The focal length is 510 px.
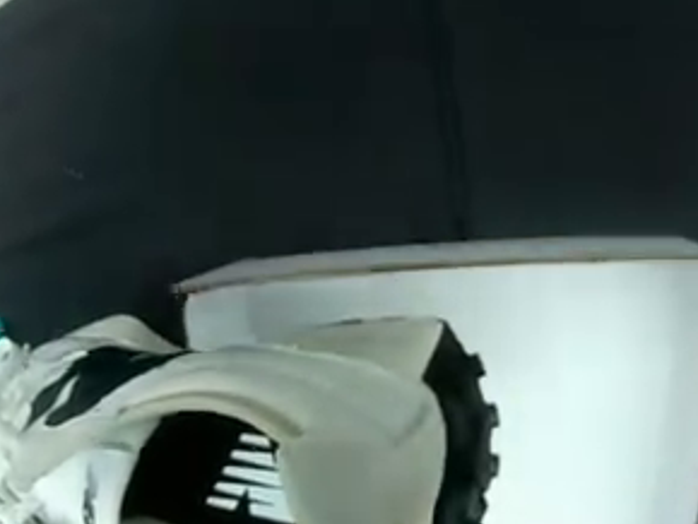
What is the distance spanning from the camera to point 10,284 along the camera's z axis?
0.53 m

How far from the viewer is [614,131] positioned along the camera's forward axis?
1.151 ft

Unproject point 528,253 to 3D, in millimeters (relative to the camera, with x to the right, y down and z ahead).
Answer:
(115, -8, 315)

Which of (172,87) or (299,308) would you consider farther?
(172,87)

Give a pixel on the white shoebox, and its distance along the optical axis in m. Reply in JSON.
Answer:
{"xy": [588, 380], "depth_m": 0.369}

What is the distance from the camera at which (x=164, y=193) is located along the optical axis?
45.7 centimetres

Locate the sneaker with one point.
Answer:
(205,441)

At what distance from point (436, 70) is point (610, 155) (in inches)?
5.90

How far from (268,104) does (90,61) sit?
0.734 ft

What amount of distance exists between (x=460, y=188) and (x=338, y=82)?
0.13 m

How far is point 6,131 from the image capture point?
0.51m

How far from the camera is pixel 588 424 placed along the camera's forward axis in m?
0.36

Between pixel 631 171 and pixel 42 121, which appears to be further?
pixel 42 121

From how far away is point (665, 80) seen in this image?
13.11 inches

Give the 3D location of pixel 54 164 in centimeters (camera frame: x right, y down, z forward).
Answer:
(-32.4, -11.9, 49.0)

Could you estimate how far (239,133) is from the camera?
430mm

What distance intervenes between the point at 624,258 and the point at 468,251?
0.363 feet

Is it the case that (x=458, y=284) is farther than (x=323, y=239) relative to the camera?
No

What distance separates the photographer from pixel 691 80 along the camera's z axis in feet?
1.07
